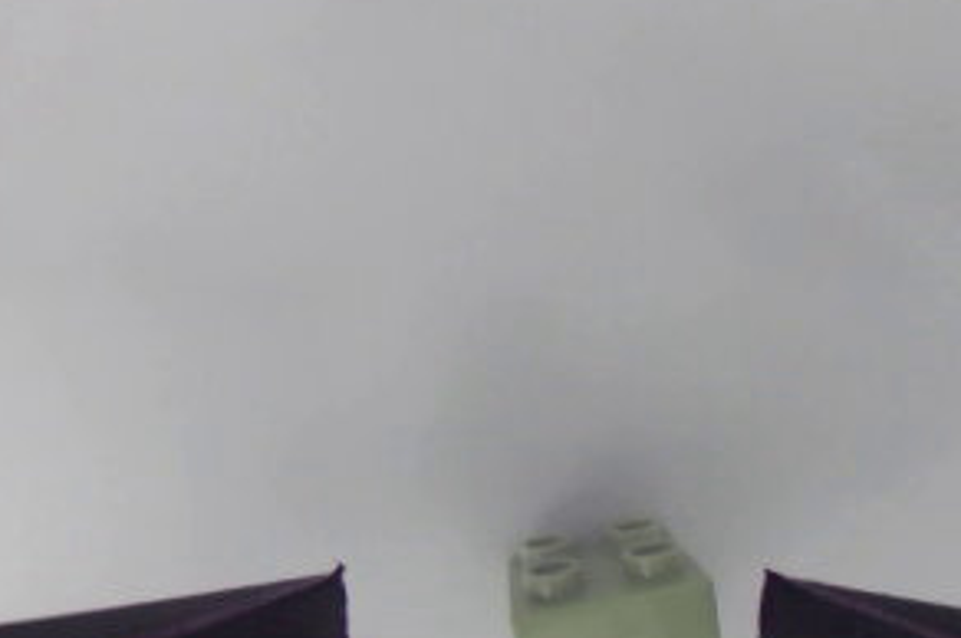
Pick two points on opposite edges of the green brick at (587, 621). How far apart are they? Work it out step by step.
Physical size ≈ 3.1 cm
Edges: (515, 635), (716, 597)
Apparent size = √((716 − 515)² + (635 − 597)²) = 205 px
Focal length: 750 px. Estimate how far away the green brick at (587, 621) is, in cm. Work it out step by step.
Depth = focal length × physical size / apparent size = 750 × 3.1 / 205 = 11.3 cm
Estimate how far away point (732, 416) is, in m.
0.14
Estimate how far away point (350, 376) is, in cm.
13.4
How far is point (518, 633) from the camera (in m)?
0.11
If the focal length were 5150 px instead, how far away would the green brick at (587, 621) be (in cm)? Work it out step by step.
Depth = focal length × physical size / apparent size = 5150 × 3.1 / 205 = 77.9 cm
